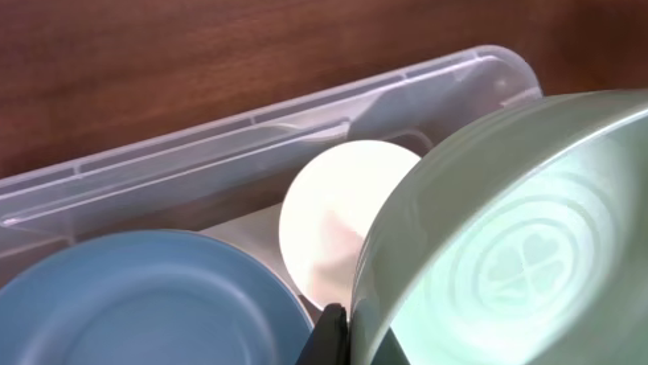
(1) In this picture, how far from the camera is the spot at pixel <286, 290>?
Solution: Close to 26.9 cm.
(2) Does the spot at pixel <634, 78> or the spot at pixel <536, 196> sit farther from the camera?
Solution: It would be the spot at pixel <634, 78>.
(3) Give me the depth of the spot at pixel <382, 110>.
Solution: The camera is 25.7 cm from the spot at pixel <382, 110>.
(4) Of the spot at pixel <20, 242> and the spot at pixel <40, 269>, is the latter farther from the camera?
Solution: Nope.
(5) what is distance between the spot at pixel <634, 78> and the spot at pixel <40, 269>
Solution: Best guess: 49.2 cm.
(6) What's the distance to the spot at pixel <468, 111> from the camera position?
Solution: Roughly 27.8 cm from the viewpoint.
(7) how far apart the spot at pixel <20, 242> and the spot at pixel <536, 196>
Solution: Straight line: 30.9 cm.
